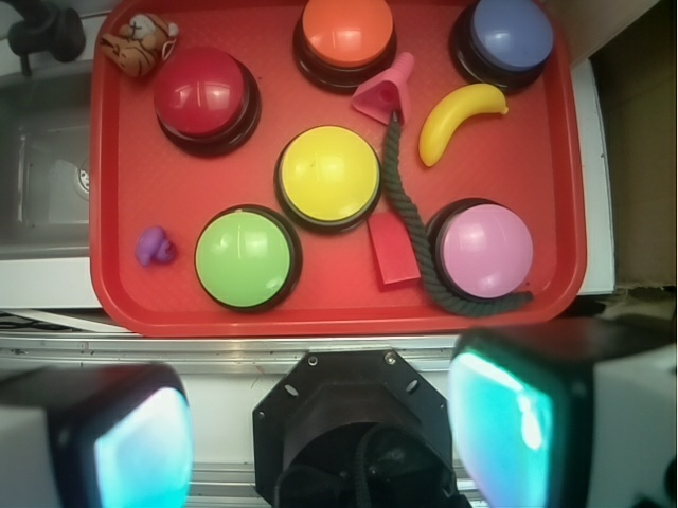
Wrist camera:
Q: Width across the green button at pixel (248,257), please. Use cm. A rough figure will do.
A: approx. 7 centimeters
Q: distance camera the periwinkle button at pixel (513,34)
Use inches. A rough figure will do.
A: approx. 10 inches
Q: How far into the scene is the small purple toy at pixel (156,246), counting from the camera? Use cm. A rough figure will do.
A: approx. 26 centimeters
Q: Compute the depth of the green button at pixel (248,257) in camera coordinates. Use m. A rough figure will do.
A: approx. 0.26 meters
